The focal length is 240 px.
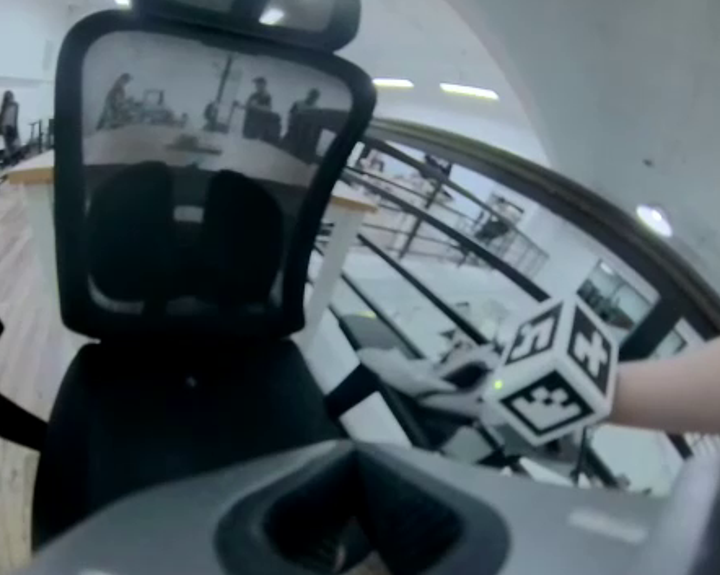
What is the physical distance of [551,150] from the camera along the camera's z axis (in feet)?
9.17

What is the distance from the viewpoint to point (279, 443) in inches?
13.25

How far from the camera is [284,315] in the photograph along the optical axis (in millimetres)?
488

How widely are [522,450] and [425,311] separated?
102.70 inches

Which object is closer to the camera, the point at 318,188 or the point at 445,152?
the point at 318,188

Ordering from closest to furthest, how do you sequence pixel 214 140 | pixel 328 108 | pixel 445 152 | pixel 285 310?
1. pixel 214 140
2. pixel 328 108
3. pixel 285 310
4. pixel 445 152

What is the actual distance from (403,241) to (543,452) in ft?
7.77

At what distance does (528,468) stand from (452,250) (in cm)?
313.3

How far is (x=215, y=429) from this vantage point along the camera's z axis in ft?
1.02

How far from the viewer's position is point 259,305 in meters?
0.45

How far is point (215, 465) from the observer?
26.6 cm

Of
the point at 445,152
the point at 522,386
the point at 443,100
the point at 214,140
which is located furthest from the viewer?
the point at 443,100

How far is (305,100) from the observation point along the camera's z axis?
356mm

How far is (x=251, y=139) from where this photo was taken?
1.116 feet

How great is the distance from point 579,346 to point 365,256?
7.326 ft

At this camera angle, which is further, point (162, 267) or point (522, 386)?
point (162, 267)

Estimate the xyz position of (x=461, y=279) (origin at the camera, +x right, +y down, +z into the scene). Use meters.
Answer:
(1.426, -0.134, 3.320)

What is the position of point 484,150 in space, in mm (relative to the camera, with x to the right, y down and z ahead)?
(294, -331, 522)

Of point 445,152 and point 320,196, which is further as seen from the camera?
point 445,152

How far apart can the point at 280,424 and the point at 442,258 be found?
10.594ft

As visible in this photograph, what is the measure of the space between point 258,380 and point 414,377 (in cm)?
31.2

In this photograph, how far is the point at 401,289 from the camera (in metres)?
2.33

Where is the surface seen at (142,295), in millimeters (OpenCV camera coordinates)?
(-361, 3, 326)
